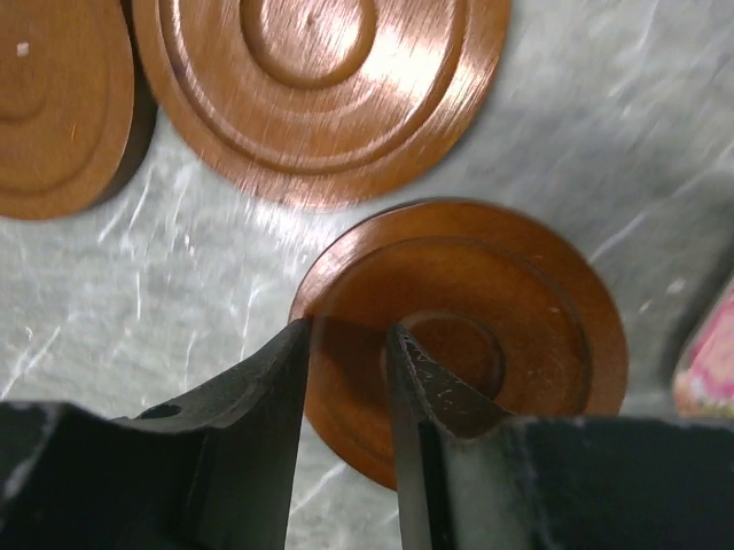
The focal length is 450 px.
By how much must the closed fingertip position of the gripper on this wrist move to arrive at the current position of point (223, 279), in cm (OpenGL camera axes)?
(-4.7, 1.7, -1.8)

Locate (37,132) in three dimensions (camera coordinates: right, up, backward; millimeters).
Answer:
(-116, 51, -156)

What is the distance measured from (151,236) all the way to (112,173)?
0.087ft

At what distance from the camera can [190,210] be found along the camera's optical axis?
0.162 m

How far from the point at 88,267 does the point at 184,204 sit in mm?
54

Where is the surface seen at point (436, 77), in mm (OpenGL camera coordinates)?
(20, 57, -128)

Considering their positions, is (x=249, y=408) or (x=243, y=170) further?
(x=243, y=170)

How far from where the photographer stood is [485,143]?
0.134 metres

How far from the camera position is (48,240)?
0.180 metres

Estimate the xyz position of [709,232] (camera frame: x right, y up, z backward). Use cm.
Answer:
(9.8, 1.3, -12.7)

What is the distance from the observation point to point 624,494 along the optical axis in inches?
1.20

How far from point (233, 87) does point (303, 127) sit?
0.084ft

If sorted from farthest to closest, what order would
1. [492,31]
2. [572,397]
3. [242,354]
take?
[242,354]
[572,397]
[492,31]

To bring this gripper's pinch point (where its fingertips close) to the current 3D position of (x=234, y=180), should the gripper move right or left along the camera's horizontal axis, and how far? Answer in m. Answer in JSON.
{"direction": "left", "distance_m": 0.038}

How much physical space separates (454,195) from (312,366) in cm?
7.6

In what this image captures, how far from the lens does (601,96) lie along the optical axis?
12.2 cm

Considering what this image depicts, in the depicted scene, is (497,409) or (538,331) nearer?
(497,409)

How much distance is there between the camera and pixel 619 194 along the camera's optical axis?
0.129m

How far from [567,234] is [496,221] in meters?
0.023

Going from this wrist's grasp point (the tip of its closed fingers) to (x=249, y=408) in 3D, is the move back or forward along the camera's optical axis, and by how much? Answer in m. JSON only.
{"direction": "back", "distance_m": 0.070}

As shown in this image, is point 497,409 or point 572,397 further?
point 572,397

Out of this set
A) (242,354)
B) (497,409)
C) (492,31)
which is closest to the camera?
(497,409)

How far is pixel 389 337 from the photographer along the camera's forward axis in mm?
140

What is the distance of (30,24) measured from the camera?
0.475 ft

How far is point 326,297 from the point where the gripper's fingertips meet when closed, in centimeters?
1.3

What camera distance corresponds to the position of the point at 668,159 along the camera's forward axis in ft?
0.404

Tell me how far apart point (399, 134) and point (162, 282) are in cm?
10.8
